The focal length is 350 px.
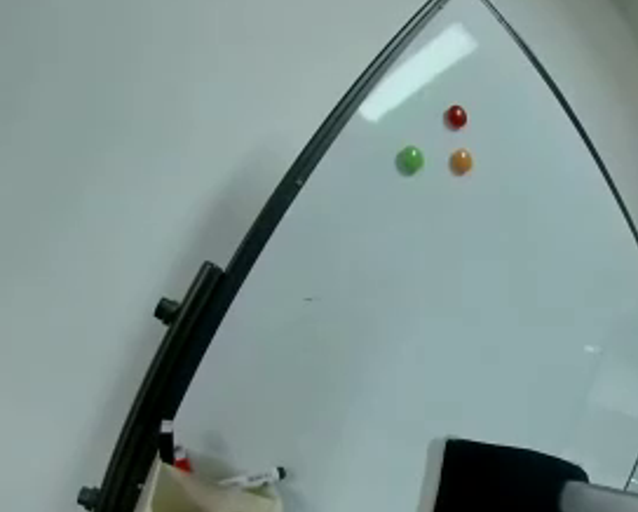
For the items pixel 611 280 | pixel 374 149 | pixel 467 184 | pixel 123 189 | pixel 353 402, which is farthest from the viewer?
pixel 611 280

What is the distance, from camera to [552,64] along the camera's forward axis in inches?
46.92

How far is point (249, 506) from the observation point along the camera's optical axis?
0.272 meters

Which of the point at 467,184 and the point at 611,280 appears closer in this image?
the point at 467,184

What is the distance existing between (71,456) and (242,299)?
230mm

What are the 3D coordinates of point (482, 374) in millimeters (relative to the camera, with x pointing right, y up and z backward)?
(230, -159, -444)

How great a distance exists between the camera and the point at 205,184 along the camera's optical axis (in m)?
0.352

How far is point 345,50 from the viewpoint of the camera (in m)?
0.417

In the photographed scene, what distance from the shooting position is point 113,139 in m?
0.330

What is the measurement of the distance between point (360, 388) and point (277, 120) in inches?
11.76

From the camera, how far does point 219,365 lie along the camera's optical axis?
0.332 metres

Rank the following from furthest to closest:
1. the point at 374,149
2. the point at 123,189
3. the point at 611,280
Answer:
the point at 611,280 → the point at 374,149 → the point at 123,189

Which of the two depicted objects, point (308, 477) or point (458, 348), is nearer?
point (308, 477)

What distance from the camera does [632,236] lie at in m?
0.643

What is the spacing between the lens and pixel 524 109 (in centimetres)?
51.8

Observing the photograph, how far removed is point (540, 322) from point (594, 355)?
8.67 inches

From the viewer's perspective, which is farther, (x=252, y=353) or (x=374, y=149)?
(x=374, y=149)

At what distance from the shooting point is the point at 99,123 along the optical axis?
328mm

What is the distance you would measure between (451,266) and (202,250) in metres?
0.292

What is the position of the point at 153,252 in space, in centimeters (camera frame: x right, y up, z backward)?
(-15.2, 0.9, -33.1)

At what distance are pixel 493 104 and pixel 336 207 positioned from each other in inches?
12.03

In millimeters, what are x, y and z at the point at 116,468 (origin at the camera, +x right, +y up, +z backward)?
(-199, -179, -276)

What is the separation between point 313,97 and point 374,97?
7.3 cm
